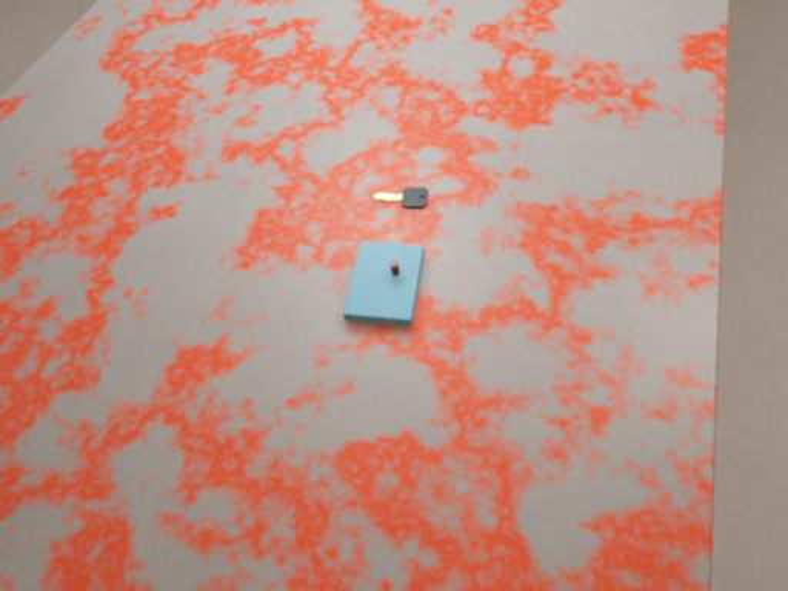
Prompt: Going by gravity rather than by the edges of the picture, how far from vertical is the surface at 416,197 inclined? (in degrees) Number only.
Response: 89

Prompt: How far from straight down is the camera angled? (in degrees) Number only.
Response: 34

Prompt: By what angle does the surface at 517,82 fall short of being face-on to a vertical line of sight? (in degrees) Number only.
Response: 0

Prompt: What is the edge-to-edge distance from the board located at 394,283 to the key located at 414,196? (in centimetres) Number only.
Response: 5

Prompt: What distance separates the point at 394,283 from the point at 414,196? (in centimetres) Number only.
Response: 11

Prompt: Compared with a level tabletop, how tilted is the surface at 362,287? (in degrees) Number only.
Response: 0

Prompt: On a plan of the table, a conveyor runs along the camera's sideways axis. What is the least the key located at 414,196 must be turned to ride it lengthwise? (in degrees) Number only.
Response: 8

